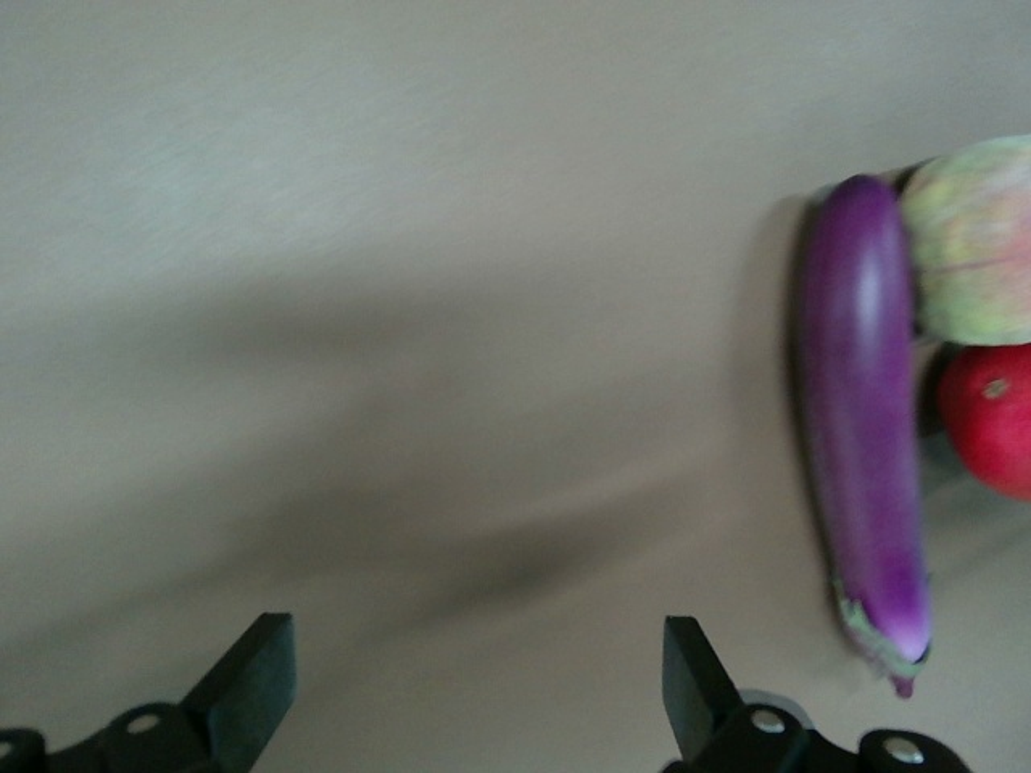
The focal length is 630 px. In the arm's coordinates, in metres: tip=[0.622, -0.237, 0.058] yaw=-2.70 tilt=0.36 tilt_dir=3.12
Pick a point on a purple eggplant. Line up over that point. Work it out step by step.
Purple eggplant: at (857, 290)
Where the gripper would land: (435, 528)
Gap right in the image ≈ 0.154 m
Gap up in the image ≈ 0.080 m
Image right, in the arm's axes = (cos(yaw), sin(yaw)) = (cos(-2.70), sin(-2.70)) = (-0.904, -0.427)
Image up, in the arm's axes = (-sin(yaw), cos(yaw)) = (0.427, -0.904)
Move = gap right · image right + gap up · image up = 0.154 · (-0.904, -0.427) + 0.080 · (0.427, -0.904) = (-0.105, -0.138) m
Target = tip + move = (0.622, -0.237) + (-0.105, -0.138) = (0.517, -0.375) m
Distance to move = √((-0.105)² + (-0.138)²) = 0.173 m
Lined up before moving (within 0.02 m)? 0.173 ≥ 0.02, so no
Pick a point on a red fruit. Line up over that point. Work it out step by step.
Red fruit: at (986, 385)
Where the gripper would land: (435, 528)
Gap right in the image ≈ 0.226 m
Gap up in the image ≈ 0.038 m
Image right, in the arm's axes = (cos(yaw), sin(yaw)) = (cos(-2.70), sin(-2.70)) = (-0.904, -0.427)
Image up, in the arm's axes = (-sin(yaw), cos(yaw)) = (0.427, -0.904)
Move = gap right · image right + gap up · image up = 0.226 · (-0.904, -0.427) + 0.038 · (0.427, -0.904) = (-0.188, -0.131) m
Target = tip + move = (0.622, -0.237) + (-0.188, -0.131) = (0.434, -0.368) m
Distance to move = √((-0.188)² + (-0.131)²) = 0.229 m
Lined up before moving (within 0.02 m)? 0.229 ≥ 0.02, so no
